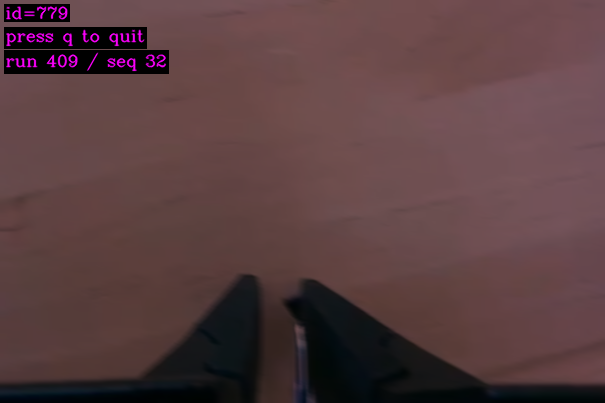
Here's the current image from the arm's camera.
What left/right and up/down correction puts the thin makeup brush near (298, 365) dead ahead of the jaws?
right 0.3 centimeters, down 1.3 centimeters
